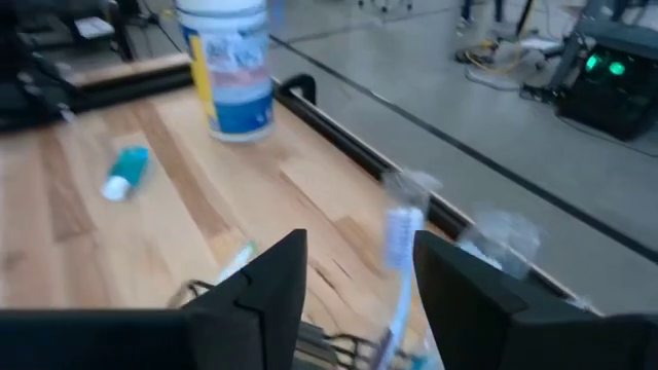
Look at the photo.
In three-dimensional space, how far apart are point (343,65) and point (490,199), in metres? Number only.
1.86
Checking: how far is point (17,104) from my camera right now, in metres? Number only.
0.50
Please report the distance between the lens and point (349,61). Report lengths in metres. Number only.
3.06
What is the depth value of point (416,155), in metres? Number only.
1.99
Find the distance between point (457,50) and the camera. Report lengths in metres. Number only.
3.33
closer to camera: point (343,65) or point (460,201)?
point (460,201)
